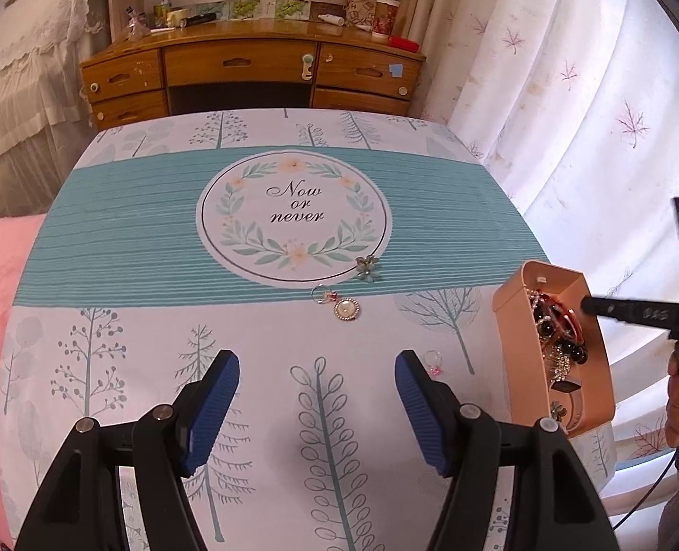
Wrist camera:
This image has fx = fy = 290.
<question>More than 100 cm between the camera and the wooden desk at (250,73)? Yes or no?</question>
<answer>No.</answer>
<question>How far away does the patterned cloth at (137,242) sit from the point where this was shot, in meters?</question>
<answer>Somewhere near 0.231 m.</answer>
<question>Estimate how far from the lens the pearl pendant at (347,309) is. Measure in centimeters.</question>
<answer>The camera is 23.5 cm from the pearl pendant at (347,309).</answer>
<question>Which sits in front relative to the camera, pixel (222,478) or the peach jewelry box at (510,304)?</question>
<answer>Pixel (222,478) is closer.</answer>
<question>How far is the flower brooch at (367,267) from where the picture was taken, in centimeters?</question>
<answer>I'd say 26.4 cm.</answer>
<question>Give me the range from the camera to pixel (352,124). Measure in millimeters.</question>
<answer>Close to 424 mm.</answer>
